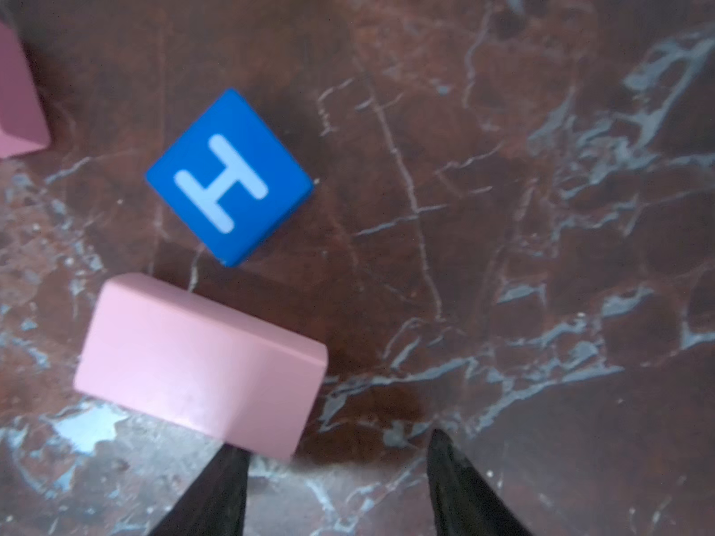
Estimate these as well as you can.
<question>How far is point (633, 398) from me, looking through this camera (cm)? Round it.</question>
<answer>~11 cm</answer>
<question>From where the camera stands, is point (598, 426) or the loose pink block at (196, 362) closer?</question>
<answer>the loose pink block at (196, 362)</answer>
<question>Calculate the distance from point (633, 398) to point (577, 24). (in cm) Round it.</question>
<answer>~11 cm</answer>
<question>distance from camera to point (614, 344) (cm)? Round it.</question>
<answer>~11 cm</answer>
